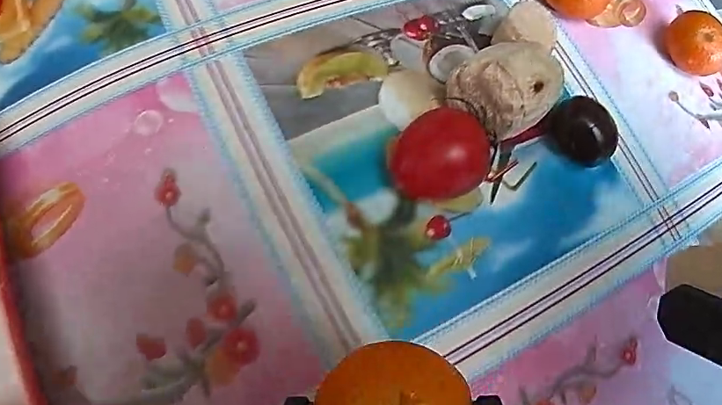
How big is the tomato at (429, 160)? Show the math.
Actual span ≈ 3.5 cm
Edges: (393, 179), (485, 132)
Span in pixels = √((485 − 393)² + (179 − 132)²) = 103 px
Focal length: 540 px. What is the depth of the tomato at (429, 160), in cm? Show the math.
Distance from the camera = focal length × actual span ÷ span in pixels = 540 × 3.5 ÷ 103 = 18.3 cm
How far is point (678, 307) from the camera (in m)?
0.150
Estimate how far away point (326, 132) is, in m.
0.192
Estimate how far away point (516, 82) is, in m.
0.173
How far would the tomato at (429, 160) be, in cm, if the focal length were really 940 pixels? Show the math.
Distance from the camera = focal length × actual span ÷ span in pixels = 940 × 3.5 ÷ 103 = 31.9 cm
